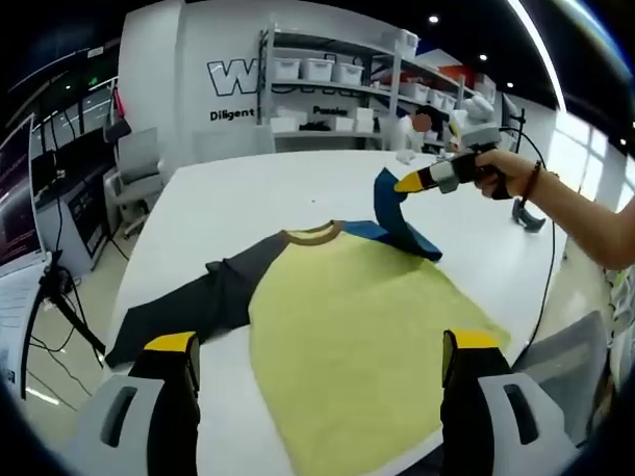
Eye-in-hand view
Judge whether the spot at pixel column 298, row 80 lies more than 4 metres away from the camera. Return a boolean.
False
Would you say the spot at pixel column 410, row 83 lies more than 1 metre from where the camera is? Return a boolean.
True
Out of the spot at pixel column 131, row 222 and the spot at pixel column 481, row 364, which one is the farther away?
The spot at pixel column 131, row 222
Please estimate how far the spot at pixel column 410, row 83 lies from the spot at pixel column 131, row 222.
3.85 metres
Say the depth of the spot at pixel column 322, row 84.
1.80 metres
